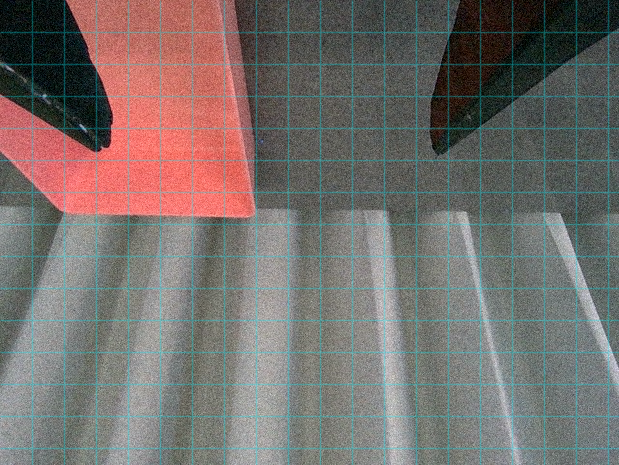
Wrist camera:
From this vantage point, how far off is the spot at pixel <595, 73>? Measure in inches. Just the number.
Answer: 16.5
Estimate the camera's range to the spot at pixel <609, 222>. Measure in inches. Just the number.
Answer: 26.0
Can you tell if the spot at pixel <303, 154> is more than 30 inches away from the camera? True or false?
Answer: False
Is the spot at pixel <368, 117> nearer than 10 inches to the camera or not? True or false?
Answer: False
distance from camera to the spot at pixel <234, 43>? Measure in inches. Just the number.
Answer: 12.7
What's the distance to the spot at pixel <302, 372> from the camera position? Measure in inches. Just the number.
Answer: 21.7
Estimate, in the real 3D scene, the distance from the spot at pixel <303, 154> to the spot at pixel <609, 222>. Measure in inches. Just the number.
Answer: 21.6
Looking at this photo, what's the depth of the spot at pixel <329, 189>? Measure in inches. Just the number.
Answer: 24.3
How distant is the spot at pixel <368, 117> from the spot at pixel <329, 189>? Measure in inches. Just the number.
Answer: 6.4
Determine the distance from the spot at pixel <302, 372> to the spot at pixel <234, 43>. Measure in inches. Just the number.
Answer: 17.0
